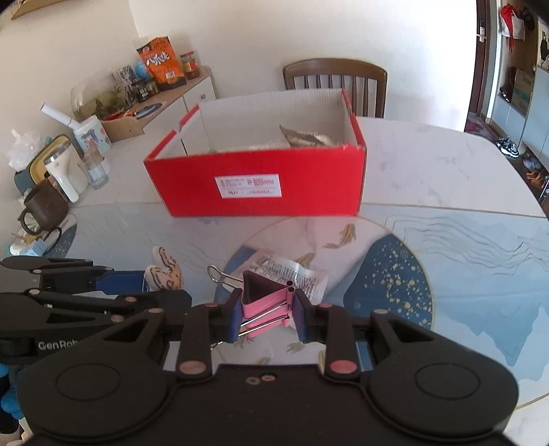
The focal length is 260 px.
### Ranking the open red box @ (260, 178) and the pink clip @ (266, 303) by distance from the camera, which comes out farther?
The open red box is more distant.

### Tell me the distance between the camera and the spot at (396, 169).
Around 15.1 inches.

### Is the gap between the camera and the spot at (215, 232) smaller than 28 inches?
yep

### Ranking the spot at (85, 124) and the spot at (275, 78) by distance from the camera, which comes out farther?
It would be the spot at (275, 78).

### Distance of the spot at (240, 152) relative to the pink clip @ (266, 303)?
About 7.7 inches apart.

